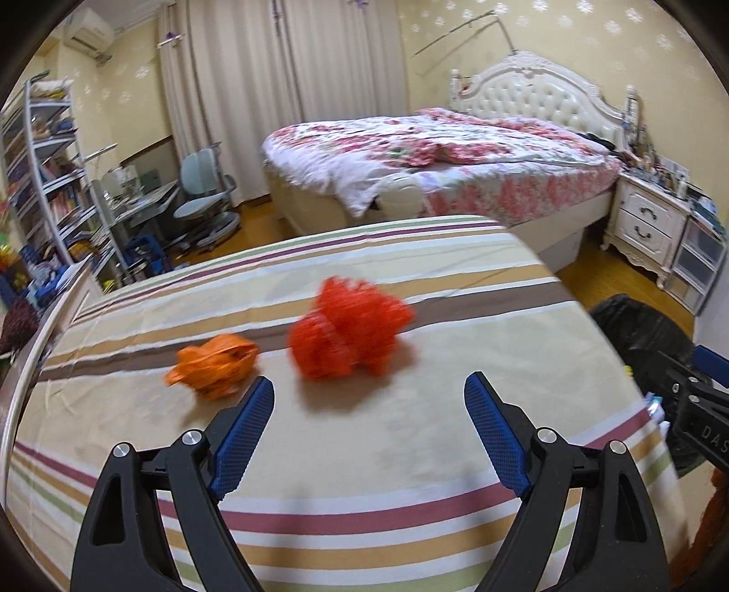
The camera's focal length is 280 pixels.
[request] Between point (219, 288) and point (373, 192), which is at greater depth?
[reply] Point (373, 192).
[request] How much distance lies between point (378, 507) and point (583, 261), point to point in mm? Roughly is fine. Spell it out.
[reply] One thousand seven hundred forty-one millimetres.
[request] How far from the camera would you say point (450, 446) is in mm? Roughly is fine. Spell it out.
[reply] One hundred thirty-six millimetres.
[request] What depth does the camera see point (313, 138) at in mm? Roughly is fine. Spell it out.
[reply] One thousand two hundred ninety-seven millimetres.
[request] If you stretched a string from point (219, 288) straight to point (450, 446), how long would it be in mm? Roughly is fine. Spell it out.
[reply] Two hundred eighty-two millimetres.
[request] Compute the depth of point (467, 100) in camera coordinates. Give it in mm. Roughly is fine. Spell it out.
[reply] Two thousand eighty-five millimetres.
[request] Please tell me the depth of point (378, 507) as seen from the camera. Give it in mm. Roughly is fine. Spell it out.
[reply] One hundred fifteen millimetres.
